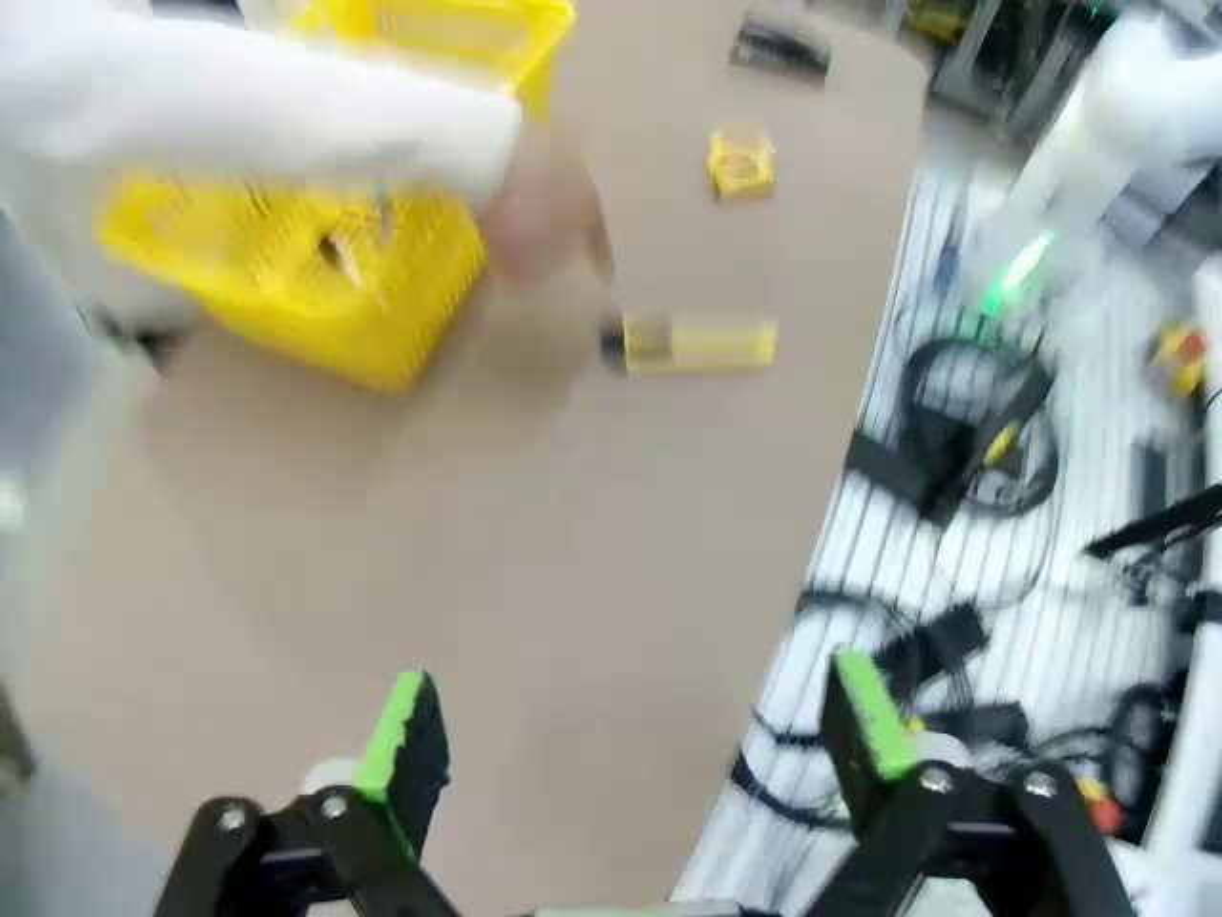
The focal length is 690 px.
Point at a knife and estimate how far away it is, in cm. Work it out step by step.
Location: (697, 344)
Endpoints: (602, 342), (777, 348)
Span in the image = √((777 - 602)² + (348 - 342)²) = 175 px
Actual span ≈ 14.7 cm
Distance from the camera = focal length · actual span / span in the image = 690 · 14.7 / 175 = 58.0 cm
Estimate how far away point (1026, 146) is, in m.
1.834
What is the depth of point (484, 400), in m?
0.547
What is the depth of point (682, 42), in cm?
71.9
